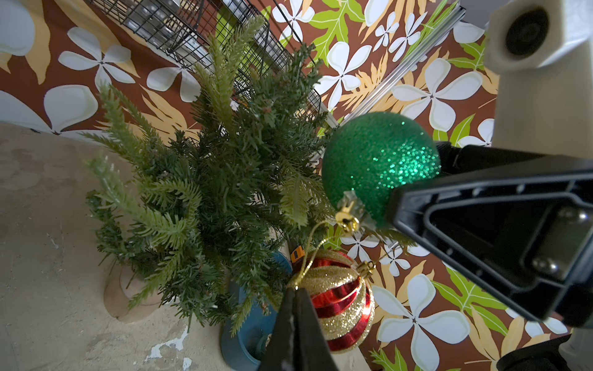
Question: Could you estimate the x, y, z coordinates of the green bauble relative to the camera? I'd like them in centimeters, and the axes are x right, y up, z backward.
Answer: (3.7, 1.2, -8.8)

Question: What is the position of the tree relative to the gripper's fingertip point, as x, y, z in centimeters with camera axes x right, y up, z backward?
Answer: (-5.4, 4.1, -8.2)

